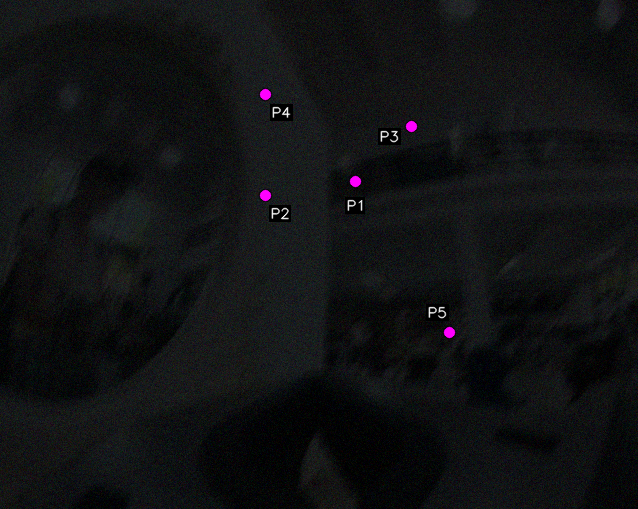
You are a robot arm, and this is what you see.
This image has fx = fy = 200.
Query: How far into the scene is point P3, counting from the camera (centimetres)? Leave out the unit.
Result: 364
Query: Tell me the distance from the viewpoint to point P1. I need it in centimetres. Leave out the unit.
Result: 331
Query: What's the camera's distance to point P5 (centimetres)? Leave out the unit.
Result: 500
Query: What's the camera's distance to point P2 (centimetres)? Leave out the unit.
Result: 43
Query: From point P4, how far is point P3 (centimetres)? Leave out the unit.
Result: 438
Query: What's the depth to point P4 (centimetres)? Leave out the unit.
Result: 47
